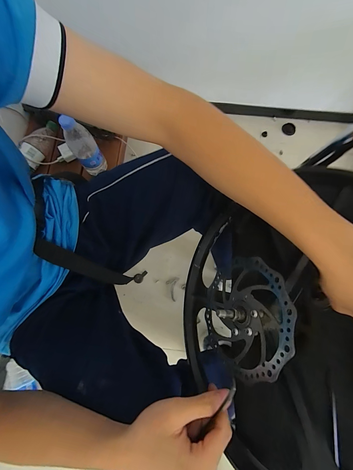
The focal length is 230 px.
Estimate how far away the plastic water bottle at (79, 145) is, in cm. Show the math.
Edges: (61, 114), (101, 172)
Real span ≈ 18.0 cm
Span in the image = √((101 - 61)² + (172 - 114)²) = 70 px
Distance = focal length · real span / span in the image = 230 · 18.0 / 70 = 59.1 cm
